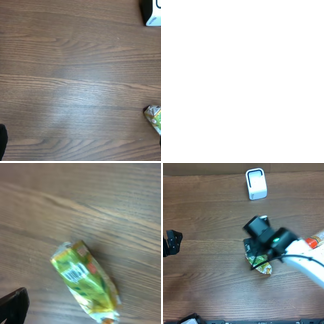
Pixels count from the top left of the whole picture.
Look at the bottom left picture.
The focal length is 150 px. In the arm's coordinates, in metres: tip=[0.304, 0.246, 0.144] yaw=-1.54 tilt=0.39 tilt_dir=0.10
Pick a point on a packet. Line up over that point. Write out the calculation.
Packet: pixel (86, 280)
Spot straight below the gripper: (101, 259)
Gap right in the picture ≈ -0.020 m
Gap up in the picture ≈ -0.019 m
Picture right, in the arm's axes = (cos(yaw), sin(yaw)) = (cos(-1.54), sin(-1.54)) = (0.031, -1.000)
Picture up, in the arm's axes = (-sin(yaw), cos(yaw)) = (1.000, 0.031)
Move = gap right × picture right + gap up × picture up = -0.020 × (0.031, -1.000) + (-0.019) × (1.000, 0.031) = (-0.020, 0.019) m
Goal = tip + move = (0.304, 0.246) + (-0.020, 0.019) = (0.284, 0.265) m
Distance to move = √((-0.020)² + 0.019²) = 0.028 m
Lined up before the move (within 0.02 m)? 0.028 ≥ 0.02, so no
